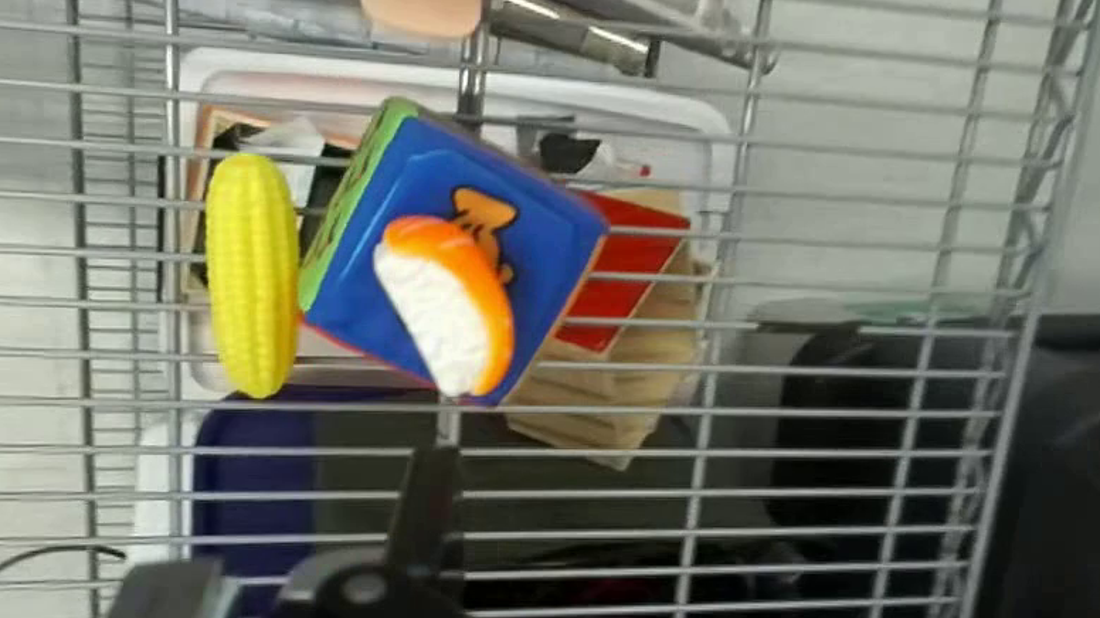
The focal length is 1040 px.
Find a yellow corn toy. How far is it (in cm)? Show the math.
Pixel: (254, 245)
Edges: (246, 154), (261, 398)
Size in pixels = sqrt((261 - 246)^2 + (398 - 154)^2) = 244 px
Physical size: about 8.8 cm
Depth = focal length * physical size / size in pixels = 1040 * 8.8 / 244 = 37.5 cm
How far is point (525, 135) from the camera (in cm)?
74.8
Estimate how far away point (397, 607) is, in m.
0.113
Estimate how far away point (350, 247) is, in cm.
32.4
